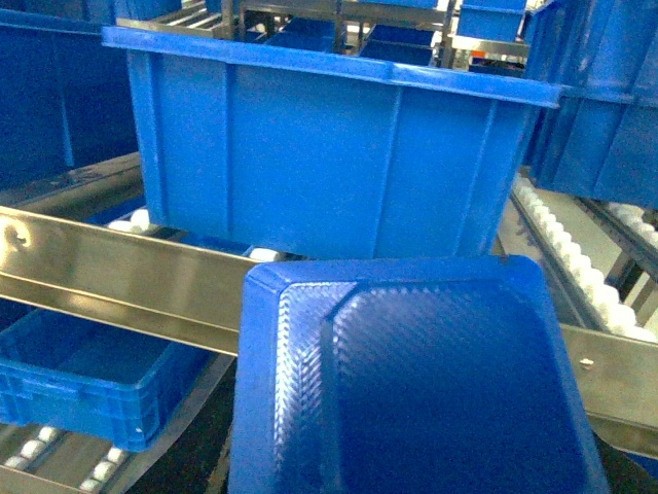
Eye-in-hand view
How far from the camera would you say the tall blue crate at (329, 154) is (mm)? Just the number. 321
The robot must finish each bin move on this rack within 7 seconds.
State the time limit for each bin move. 7 seconds
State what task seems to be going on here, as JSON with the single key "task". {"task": "handling blue bins on a roller rack"}
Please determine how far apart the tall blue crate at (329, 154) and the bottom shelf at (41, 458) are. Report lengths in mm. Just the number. 822
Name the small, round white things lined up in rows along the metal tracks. Rollers
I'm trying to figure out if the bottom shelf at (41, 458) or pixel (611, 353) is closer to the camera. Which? pixel (611, 353)
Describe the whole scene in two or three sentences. Blue plastic bins sit on a metal rack with horizontal rails and rows of small white rollers. A large, glossy dark blue object fills the lower middle of the view, close to the camera. A shallower blue bin is on a lower level at the left.
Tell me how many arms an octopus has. An octopus has eight arms.
